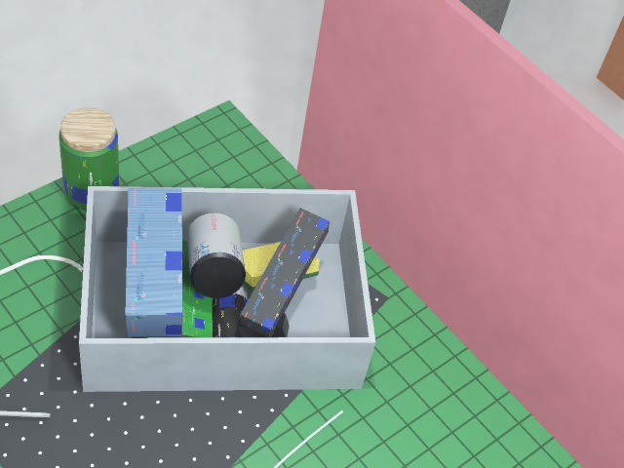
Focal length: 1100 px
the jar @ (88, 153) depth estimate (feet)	5.2
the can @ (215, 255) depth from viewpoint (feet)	4.7
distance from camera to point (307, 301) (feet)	5.3
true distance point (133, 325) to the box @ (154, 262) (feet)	0.3
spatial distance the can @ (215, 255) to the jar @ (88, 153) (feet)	0.9
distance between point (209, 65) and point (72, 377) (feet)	6.2
